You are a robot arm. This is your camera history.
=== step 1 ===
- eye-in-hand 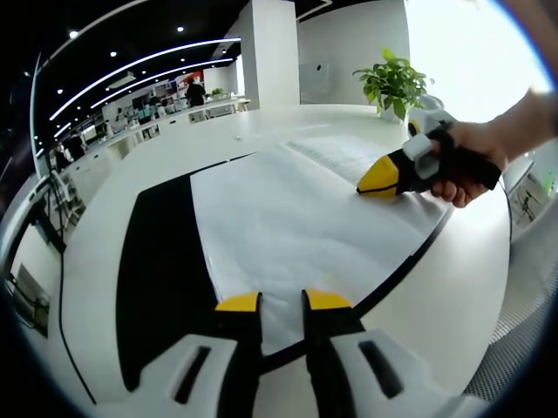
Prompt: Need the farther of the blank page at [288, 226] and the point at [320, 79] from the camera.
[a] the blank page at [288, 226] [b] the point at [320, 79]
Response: b

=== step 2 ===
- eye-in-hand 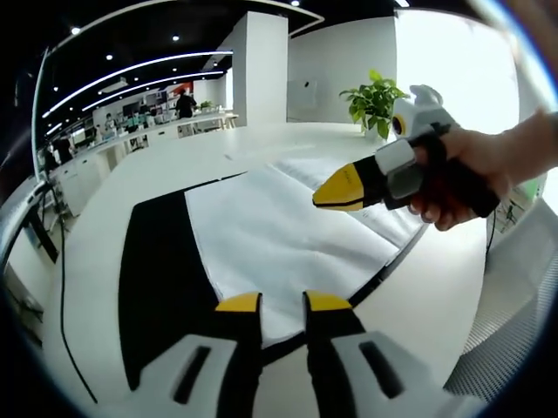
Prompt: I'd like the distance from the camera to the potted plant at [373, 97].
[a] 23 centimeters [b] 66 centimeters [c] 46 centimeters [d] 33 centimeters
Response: b

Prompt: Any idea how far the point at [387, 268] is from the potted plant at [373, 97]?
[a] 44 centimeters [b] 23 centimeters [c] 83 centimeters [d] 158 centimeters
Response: c

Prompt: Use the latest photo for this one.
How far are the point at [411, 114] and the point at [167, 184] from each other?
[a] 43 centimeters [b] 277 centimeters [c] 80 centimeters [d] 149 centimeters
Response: a

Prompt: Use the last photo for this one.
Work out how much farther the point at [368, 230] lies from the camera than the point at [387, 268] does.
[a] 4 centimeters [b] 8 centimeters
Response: a

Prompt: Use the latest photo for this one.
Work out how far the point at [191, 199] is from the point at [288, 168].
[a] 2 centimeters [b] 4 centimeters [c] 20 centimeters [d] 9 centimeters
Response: c

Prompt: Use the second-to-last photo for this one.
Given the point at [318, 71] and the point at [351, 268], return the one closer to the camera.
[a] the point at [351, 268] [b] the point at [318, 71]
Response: a

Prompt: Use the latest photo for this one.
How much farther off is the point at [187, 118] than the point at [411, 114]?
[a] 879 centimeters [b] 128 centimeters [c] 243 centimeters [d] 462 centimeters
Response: c

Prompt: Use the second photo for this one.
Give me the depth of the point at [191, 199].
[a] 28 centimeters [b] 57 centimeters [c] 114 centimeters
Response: a

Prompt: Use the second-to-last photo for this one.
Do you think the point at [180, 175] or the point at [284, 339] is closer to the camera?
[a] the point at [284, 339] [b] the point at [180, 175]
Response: a

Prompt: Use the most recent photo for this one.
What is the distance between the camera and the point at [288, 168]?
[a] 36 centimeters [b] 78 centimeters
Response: a

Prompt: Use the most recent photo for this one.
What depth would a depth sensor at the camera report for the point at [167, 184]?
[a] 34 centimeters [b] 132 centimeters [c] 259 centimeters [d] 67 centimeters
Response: a

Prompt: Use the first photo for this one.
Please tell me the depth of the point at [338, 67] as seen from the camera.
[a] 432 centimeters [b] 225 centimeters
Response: b

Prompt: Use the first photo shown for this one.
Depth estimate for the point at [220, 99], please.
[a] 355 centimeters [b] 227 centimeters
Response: a

